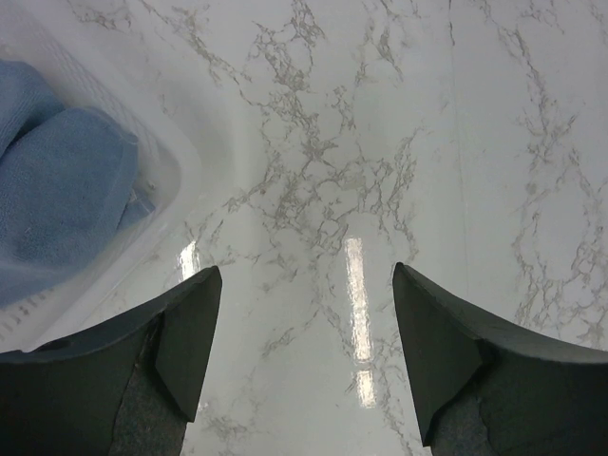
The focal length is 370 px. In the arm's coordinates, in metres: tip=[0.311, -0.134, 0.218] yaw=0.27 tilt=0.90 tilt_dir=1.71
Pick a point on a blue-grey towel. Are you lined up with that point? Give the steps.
Blue-grey towel: pixel (58, 199)
Where the gripper would land if it went straight down: (274, 251)
Gap right in the image: about -0.162 m
Gap up in the image: about 0.043 m
Image right, in the arm's axes = (cos(yaw), sin(yaw)) = (cos(0.27), sin(0.27)) = (0.964, 0.267)
Image up, in the arm's axes = (-sin(yaw), cos(yaw)) = (-0.267, 0.964)
Move = gap right * image right + gap up * image up = -0.162 * (0.964, 0.267) + 0.043 * (-0.267, 0.964) = (-0.168, -0.002) m
Goal = tip + move = (0.311, -0.134) + (-0.168, -0.002) = (0.143, -0.136) m
Length of the move = sqrt((-0.168)^2 + (-0.002)^2) = 0.168 m
Lined up (within 0.02 m)? 0.168 >= 0.02, so no
